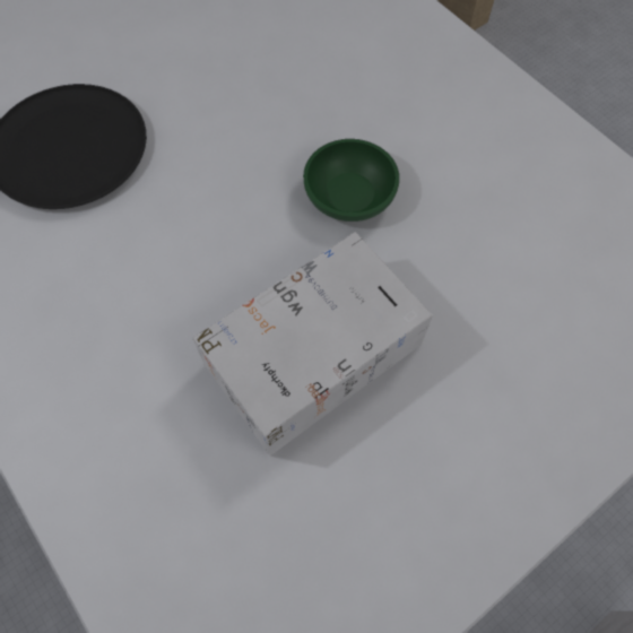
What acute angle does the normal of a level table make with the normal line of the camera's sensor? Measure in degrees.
25
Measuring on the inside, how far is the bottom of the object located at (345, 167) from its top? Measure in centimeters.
2
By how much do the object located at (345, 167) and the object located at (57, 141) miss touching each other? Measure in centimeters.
15
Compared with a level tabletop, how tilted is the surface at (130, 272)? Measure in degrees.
0
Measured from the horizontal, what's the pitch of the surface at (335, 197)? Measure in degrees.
1
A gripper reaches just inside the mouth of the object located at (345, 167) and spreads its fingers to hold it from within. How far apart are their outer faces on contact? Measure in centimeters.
8
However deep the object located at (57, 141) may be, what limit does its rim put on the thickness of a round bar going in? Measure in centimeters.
14
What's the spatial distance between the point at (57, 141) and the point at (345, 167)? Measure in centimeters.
27
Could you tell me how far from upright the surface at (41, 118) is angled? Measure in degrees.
88
